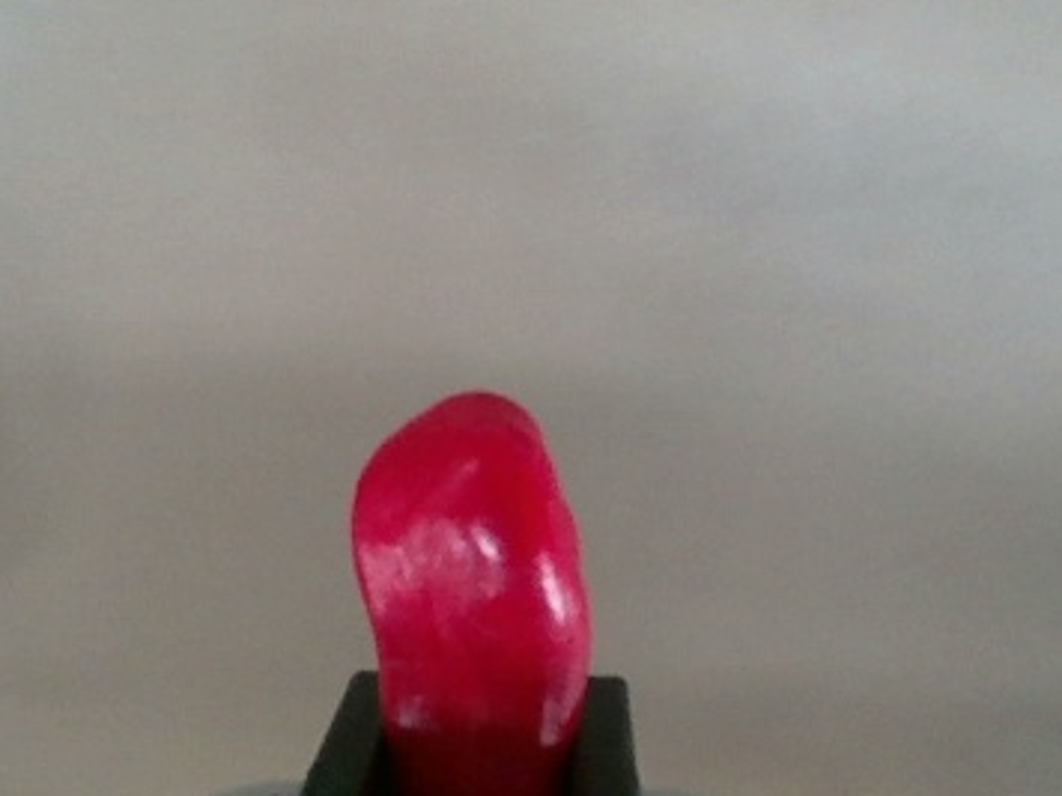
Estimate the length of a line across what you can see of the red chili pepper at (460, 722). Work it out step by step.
Physical size ≈ 2.3 cm
Endpoints: (387, 723), (578, 722)
Apparent size = √((578 − 387)² + (723 − 722)²) = 191 px
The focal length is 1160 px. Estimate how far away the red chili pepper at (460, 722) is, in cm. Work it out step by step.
Depth = focal length × physical size / apparent size = 1160 × 2.3 / 191 = 14.0 cm
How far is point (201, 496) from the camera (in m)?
0.400
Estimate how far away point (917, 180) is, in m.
0.444
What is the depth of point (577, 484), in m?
0.438
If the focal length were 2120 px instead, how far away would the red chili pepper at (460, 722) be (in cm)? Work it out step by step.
Depth = focal length × physical size / apparent size = 2120 × 2.3 / 191 = 25.5 cm
